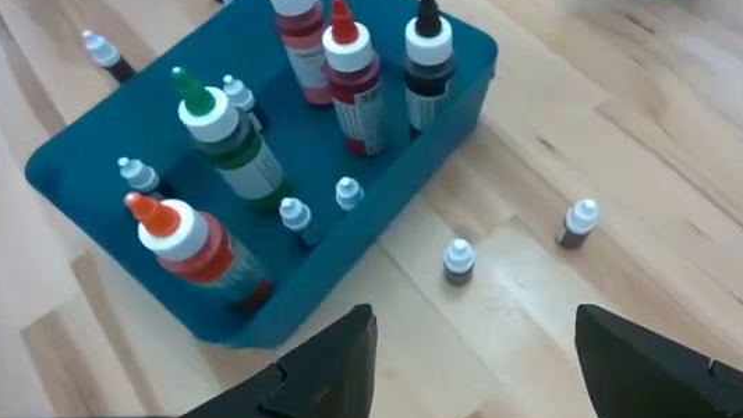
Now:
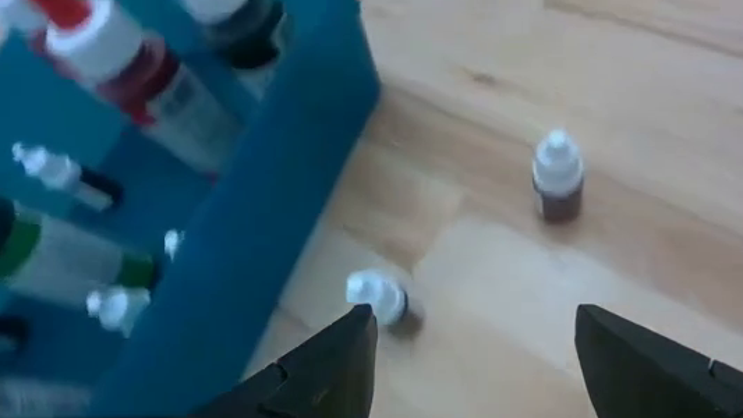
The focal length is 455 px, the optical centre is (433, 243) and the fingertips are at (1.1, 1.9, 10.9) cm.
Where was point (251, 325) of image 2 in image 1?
[356, 249]
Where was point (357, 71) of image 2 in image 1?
[472, 111]
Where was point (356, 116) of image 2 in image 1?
[459, 137]
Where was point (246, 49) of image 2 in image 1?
[424, 84]
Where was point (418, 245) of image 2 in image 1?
[479, 233]
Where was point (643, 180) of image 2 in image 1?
[623, 241]
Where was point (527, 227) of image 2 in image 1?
[547, 244]
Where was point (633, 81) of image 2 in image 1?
[636, 181]
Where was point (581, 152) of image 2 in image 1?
[598, 214]
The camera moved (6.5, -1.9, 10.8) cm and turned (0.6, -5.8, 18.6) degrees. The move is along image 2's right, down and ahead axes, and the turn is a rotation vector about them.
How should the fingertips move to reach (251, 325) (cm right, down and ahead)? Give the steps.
In image 1: (356, 249)
Lens distortion: small
Corrected for the turn = (356, 249) rotated by (-0.6, 5.8, -18.6) degrees = (409, 270)
Shift in x = 409 − 251 = 158 px
Pixels from centre = 409 − 433 = -24 px
Depth = (focal length × move right − pixels from centre × move ahead) ÷ shift = (455 × 6.5 − (-24) × 10.8) ÷ 158 = (2957.5 − (-259.2)) ÷ 158 = 3216.7 ÷ 158 = 20.4 cm
Right of the camera = (x − centre x) × depth ÷ focal length = (251 − 433) × 20.4 ÷ 455 = -8.2 cm
Down from the camera = (y − centre y) × depth ÷ focal length = (325 − 243) × 20.4 ÷ 455 = 3.7 cm
Offset = (right, down, depth) − fingertips = (-8.2, 3.7, 20.4) − (1.1, 1.9, 10.9) = (-9.3, 1.8, 9.5) cm
Is that point where the fingertips would close? no
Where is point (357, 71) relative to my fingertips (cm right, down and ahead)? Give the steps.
In image 1: (472, 111)
Lens distortion: small
Corrected for the turn = (472, 111) rotated by (-0.6, 5.8, -18.6) degrees = (474, 102)
Shift in x = 474 − 357 = 117 px
Pixels from centre = 474 − 433 = 41 px
Depth = (focal length × move right − pixels from centre × move ahead) ÷ shift = (455 × 6.5 − 41 × 10.8) ÷ 117 = (2957.5 − 442.8) ÷ 117 = 2514.7 ÷ 117 = 21.5 cm
Right of the camera = (x − centre x) × depth ÷ focal length = (357 − 433) × 21.5 ÷ 455 = -3.6 cm
Down from the camera = (y − centre y) × depth ÷ focal length = (71 − 243) × 21.5 ÷ 455 = -8.1 cm
Offset = (right, down, depth) − fingertips = (-3.6, -8.1, 21.5) − (1.1, 1.9, 10.9) = (-4.7, -10.0, 10.6) cm
Is that point where the fingertips would close? no
